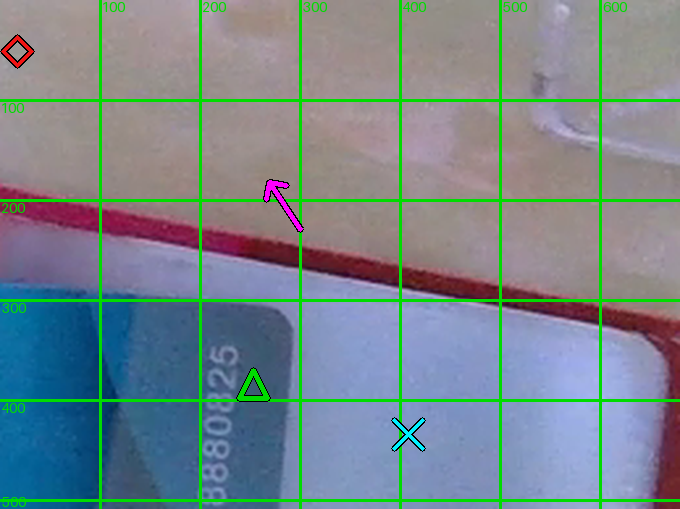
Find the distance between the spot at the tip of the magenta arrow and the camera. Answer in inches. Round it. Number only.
4
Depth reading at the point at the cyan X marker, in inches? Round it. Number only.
4
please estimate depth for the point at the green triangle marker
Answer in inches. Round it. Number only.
4
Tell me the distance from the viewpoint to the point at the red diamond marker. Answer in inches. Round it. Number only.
4
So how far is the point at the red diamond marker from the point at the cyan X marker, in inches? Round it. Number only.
2
